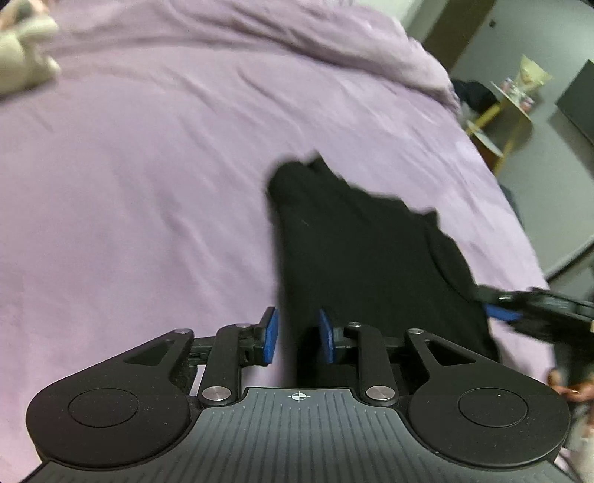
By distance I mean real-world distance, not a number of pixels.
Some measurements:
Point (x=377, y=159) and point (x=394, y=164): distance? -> about 3.3 cm
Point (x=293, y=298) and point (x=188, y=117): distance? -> about 28.2 cm
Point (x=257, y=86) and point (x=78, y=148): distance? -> about 31.3 cm
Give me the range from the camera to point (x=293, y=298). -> about 21.9 cm
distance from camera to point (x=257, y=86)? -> about 42.7 cm
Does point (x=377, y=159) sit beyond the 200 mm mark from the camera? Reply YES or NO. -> YES
